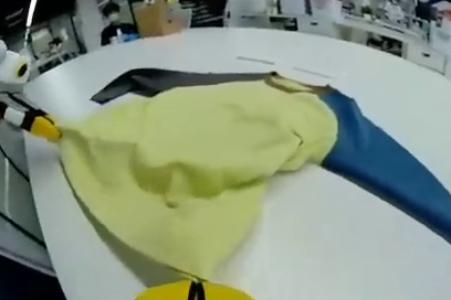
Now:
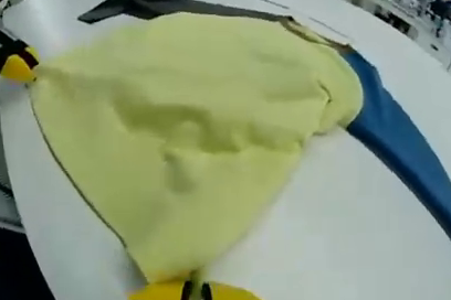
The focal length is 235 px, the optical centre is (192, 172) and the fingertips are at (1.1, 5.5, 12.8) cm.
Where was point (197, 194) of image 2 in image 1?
[186, 233]
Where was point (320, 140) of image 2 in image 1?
[291, 176]
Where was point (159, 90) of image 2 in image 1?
[159, 155]
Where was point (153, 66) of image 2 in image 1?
[154, 136]
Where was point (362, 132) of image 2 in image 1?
[336, 164]
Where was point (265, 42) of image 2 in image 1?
[248, 102]
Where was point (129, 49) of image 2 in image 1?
[135, 122]
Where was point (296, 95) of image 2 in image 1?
[272, 143]
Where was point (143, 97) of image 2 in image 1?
[146, 160]
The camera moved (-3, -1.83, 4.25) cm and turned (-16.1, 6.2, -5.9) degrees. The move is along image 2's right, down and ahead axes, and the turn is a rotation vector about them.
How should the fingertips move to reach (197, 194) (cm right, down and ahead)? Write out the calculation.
Match in image 1: (186, 233)
Lens distortion: small
Corrected for the turn = (186, 233) rotated by (16.1, -6.2, 5.9) degrees = (158, 164)
Shift in x = 158 - 197 = -39 px
Pixels from centre = 158 - 192 = -34 px
Depth = (focal length × move right - pixels from centre × move ahead) / shift = (235 × (-3) - (-34) × 4.25) / (-39) = (-705 - (-144.5)) / (-39) = -560.5 / (-39) = 14.4 cm
Right of the camera = (x - centre x) × depth / focal length = (197 - 192) × 14.4 / 235 = 0.3 cm
Down from the camera = (y - centre y) × depth / focal length = (194 - 172) × 14.4 / 235 = 1.3 cm
From the fingertips = (right, down, depth) - fingertips = (0.3, 1.3, 14.4) - (1.1, 5.5, 12.8) = (-0.8, -4.2, 1.6) cm
Between the fingers? no
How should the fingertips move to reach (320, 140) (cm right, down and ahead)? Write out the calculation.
Match in image 1: (291, 176)
Lens distortion: too large to triangulate
Depth ≈ 17.1 cm
Right of the camera ≈ 10.5 cm
Down from the camera ≈ -2.6 cm
From the fingertips = (right, down, depth) - fingertips = (10.5, -2.6, 17.1) - (1.1, 5.5, 12.8) = (9.4, -8.1, 4.3) cm
Between the fingers? no
